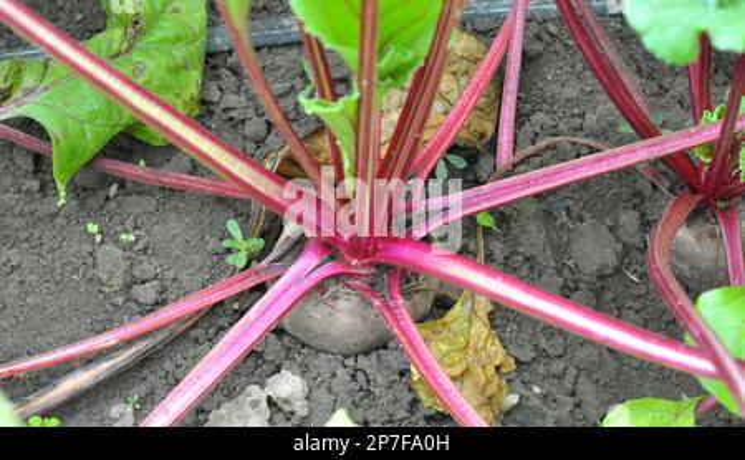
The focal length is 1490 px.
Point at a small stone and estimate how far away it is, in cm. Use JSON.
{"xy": [242, 411], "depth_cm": 74.5}
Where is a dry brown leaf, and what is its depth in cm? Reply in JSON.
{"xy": [442, 106], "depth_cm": 81.6}
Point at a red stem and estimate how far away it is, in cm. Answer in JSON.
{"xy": [245, 335], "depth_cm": 69.4}
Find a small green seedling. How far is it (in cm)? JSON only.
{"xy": [240, 245], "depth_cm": 77.5}
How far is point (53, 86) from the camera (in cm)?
79.1
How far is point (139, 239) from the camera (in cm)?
79.8
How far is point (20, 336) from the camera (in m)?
0.767
